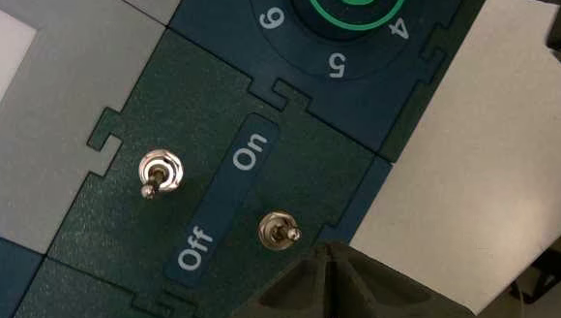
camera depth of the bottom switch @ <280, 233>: 177mm.
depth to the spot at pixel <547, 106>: 295mm.
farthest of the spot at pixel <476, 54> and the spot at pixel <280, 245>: The spot at pixel <476, 54>.
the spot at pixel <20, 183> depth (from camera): 159mm.
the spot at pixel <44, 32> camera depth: 156mm.
